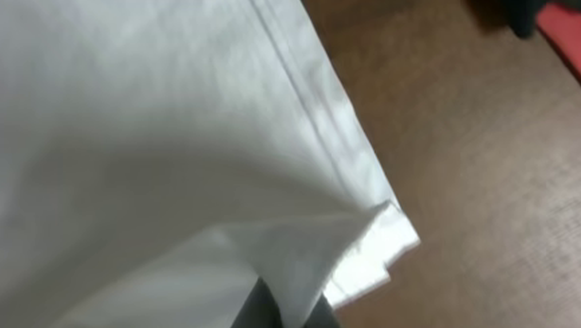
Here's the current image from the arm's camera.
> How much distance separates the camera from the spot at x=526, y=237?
roughly 207 millimeters
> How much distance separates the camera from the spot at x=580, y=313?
roughly 211 millimeters
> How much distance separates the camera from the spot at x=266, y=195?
roughly 204 millimeters
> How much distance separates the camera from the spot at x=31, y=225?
roughly 208 millimeters
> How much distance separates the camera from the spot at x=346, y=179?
roughly 204 millimeters
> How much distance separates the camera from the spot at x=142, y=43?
roughly 196 millimeters
